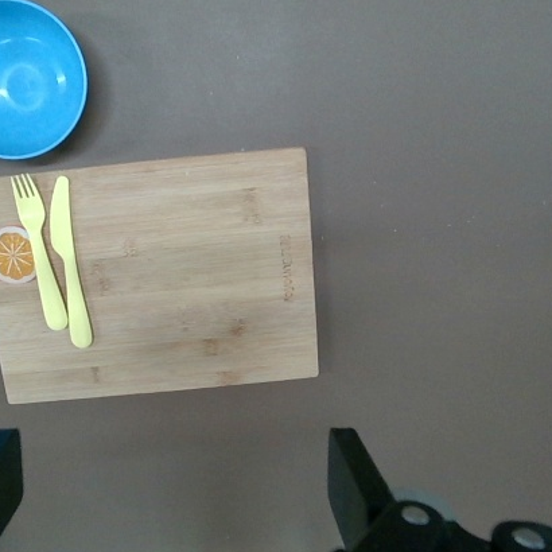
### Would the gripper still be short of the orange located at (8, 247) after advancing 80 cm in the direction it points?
No

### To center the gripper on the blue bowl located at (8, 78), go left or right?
My answer: left.

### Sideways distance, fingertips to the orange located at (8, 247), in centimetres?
For the orange located at (8, 247): 18.7 cm to the left.

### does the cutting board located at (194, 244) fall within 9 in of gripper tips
No

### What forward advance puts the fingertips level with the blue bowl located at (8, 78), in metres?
Estimated 0.337 m.

